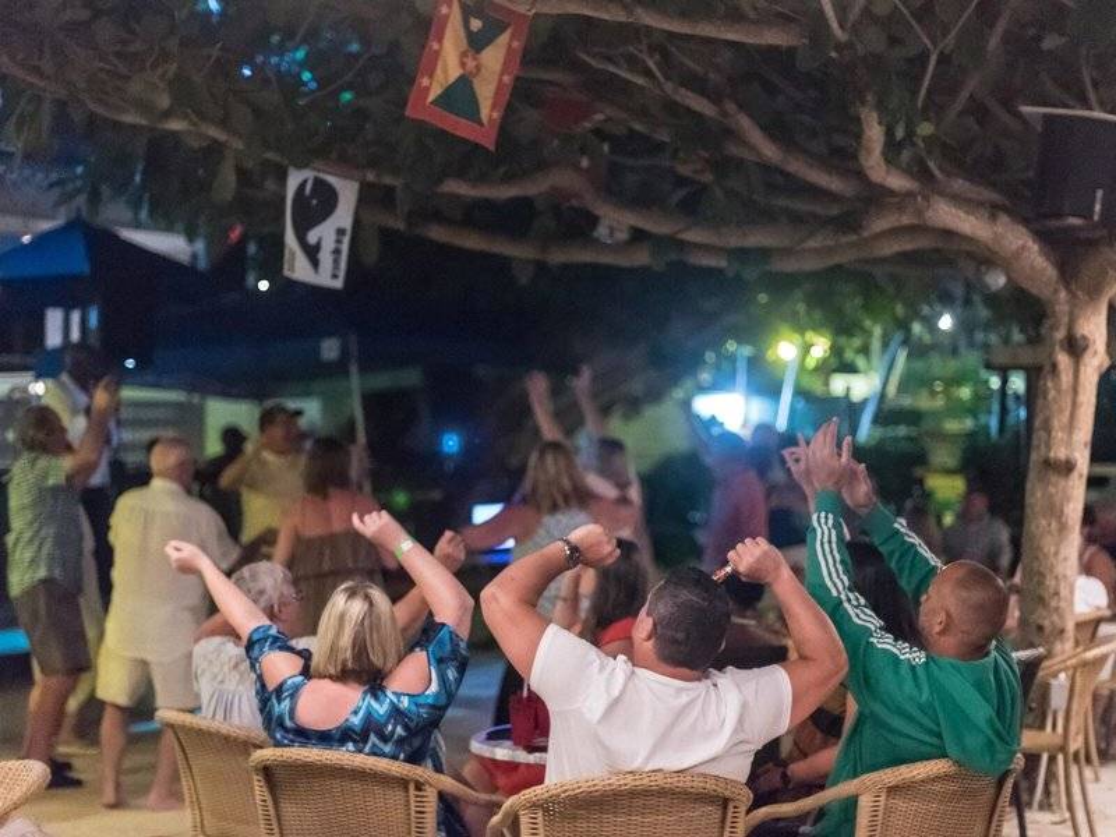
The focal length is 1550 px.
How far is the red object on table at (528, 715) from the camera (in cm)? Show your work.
Edge pixels: (527, 688), (530, 751)
Actual span ≈ 18.7 cm
Span in the image = √((530 - 527)² + (751 - 688)²) = 63 px
Depth = focal length · actual span / span in the image = 1550 · 18.7 / 63 = 460.1 cm
